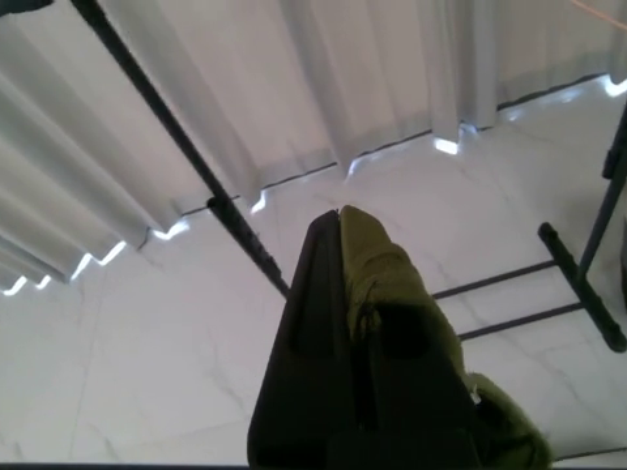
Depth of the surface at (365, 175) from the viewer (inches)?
64.9 inches
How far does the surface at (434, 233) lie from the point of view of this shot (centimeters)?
141.6 centimeters
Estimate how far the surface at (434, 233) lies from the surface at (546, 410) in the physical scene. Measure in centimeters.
60.2 centimeters
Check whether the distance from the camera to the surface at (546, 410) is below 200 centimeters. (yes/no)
yes
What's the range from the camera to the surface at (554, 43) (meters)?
1.447 meters
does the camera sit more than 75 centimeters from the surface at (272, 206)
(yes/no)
yes
